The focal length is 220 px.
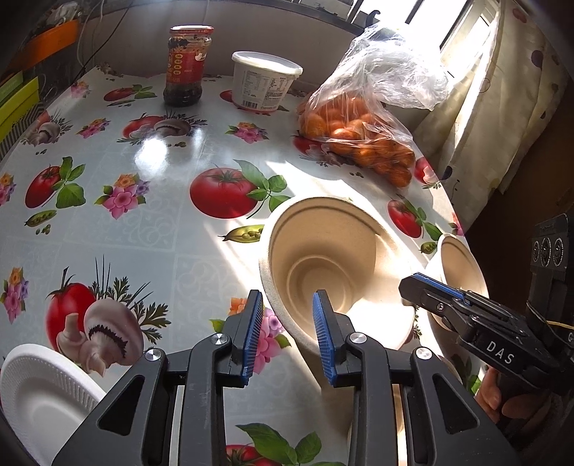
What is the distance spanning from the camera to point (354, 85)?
0.819 ft

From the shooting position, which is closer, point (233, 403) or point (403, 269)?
point (233, 403)

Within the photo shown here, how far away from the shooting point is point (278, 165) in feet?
0.838

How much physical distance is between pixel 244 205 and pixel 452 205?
20.05 inches

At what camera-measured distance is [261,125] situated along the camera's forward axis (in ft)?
0.972

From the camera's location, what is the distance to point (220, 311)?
15.0 cm

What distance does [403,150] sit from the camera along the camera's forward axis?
0.949 ft

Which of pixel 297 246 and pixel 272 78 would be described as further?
pixel 272 78

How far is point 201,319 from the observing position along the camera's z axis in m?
0.143

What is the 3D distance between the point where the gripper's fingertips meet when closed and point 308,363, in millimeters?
64

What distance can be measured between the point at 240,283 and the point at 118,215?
13.0cm

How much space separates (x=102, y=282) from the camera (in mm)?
126

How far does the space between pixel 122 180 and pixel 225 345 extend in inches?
8.10

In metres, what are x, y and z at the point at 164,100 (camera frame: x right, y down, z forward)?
(-0.203, -0.235, 0.272)

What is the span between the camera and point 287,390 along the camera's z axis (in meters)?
0.133

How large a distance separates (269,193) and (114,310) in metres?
0.182

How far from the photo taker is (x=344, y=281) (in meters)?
0.190

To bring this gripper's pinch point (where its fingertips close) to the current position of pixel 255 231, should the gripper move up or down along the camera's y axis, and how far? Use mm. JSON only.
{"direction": "up", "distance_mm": 43}

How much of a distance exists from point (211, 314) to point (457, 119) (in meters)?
0.709

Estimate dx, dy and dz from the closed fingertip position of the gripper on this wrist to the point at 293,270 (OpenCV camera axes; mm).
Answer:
(7, -11, 46)

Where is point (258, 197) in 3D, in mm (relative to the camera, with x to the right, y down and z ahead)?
(-28, -43, 217)

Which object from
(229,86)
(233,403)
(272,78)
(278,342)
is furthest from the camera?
(229,86)

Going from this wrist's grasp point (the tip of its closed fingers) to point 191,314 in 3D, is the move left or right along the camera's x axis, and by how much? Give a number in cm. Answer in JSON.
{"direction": "left", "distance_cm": 6.7}

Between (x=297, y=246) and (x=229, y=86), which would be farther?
(x=229, y=86)

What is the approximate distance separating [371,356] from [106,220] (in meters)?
0.219

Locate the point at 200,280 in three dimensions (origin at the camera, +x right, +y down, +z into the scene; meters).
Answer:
(-0.065, 0.030, 0.157)

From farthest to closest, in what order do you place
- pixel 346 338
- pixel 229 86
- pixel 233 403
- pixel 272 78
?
pixel 229 86 > pixel 272 78 > pixel 233 403 > pixel 346 338
